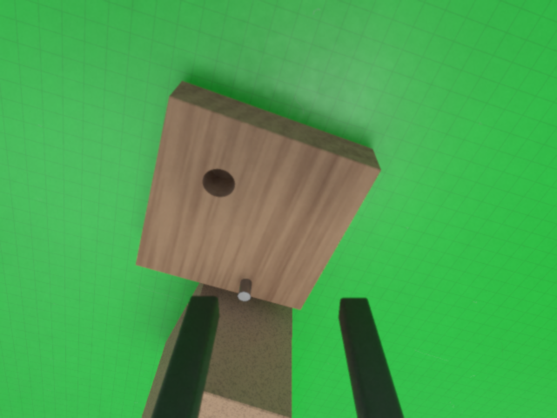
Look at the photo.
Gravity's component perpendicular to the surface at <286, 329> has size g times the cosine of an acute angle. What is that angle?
~90 degrees

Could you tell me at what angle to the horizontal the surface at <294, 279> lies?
~0 degrees

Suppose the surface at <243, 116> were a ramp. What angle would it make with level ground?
~90 degrees

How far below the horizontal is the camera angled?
~56 degrees

